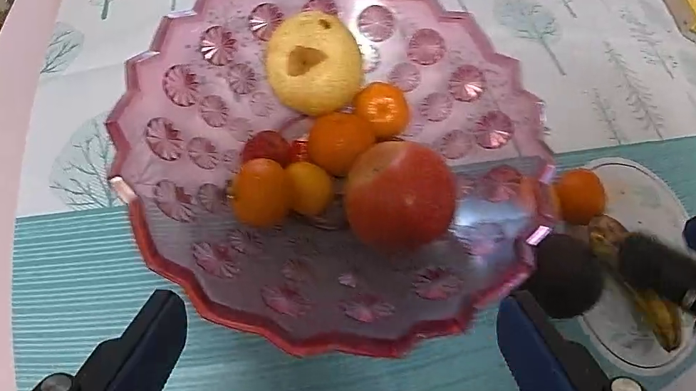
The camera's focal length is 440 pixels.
In a largest-first ranking, would it be wrong to place the large red apple @ <400, 196> ahead of the scalloped fruit plate @ <301, 283>?
yes
Should I tell someone to clear more table space for the large red apple @ <400, 196> than for the scalloped fruit plate @ <301, 283>?
no
If this photo were rotated 180 degrees, which would then sit nearer the bottom edge, the yellow pear @ <313, 61> or the large red apple @ <400, 196>?
the yellow pear
